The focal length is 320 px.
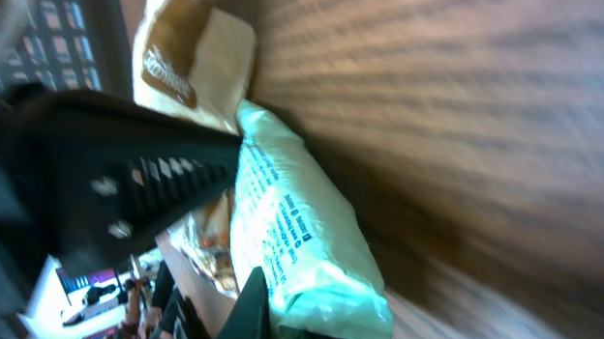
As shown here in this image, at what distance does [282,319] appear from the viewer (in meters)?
0.07

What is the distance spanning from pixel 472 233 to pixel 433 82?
40mm

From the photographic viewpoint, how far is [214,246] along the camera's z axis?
23.7cm

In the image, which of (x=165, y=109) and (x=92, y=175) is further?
(x=165, y=109)

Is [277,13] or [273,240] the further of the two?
[277,13]

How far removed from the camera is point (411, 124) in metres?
0.09

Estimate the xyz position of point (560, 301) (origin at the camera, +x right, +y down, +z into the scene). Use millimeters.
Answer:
(56, 29, 67)

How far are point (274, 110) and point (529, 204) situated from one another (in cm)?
10.6

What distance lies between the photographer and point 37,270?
104 mm

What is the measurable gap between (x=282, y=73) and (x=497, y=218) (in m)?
0.10

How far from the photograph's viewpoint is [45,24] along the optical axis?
34.9 cm

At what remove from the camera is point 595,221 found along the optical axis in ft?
0.19

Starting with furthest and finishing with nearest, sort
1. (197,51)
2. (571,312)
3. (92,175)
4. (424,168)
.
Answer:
(197,51)
(92,175)
(424,168)
(571,312)

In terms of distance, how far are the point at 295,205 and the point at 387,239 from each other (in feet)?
0.12

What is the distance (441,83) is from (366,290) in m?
0.05

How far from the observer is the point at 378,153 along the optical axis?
0.10m

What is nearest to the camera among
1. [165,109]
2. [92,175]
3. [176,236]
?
[92,175]

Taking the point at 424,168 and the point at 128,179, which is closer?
the point at 424,168

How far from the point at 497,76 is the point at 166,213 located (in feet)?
0.41

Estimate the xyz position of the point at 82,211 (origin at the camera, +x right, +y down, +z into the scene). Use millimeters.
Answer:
(-77, 15, 109)

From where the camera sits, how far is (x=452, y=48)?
73 mm

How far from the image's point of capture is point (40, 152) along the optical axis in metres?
0.10

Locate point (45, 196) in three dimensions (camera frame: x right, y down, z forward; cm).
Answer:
(-8.4, 0.9, 10.2)
